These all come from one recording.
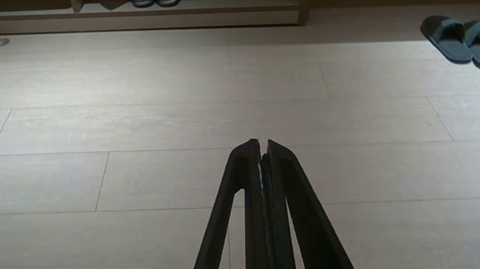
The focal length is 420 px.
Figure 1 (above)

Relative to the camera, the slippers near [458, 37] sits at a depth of 1.48 meters.
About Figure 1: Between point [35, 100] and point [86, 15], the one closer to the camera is point [35, 100].
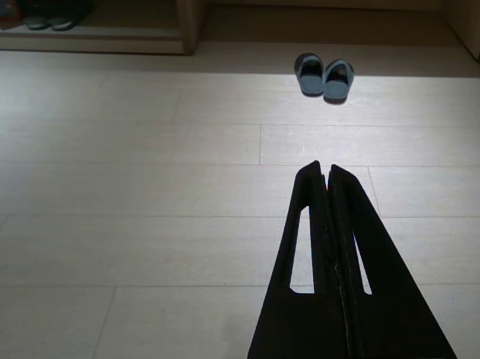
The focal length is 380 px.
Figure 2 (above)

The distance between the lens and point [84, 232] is 0.95 meters.
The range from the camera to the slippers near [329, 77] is 1.38 meters.
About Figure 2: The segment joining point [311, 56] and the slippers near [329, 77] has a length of 0.10 meters.
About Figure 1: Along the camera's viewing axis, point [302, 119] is 1.19 meters out.
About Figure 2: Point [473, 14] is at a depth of 1.48 meters.
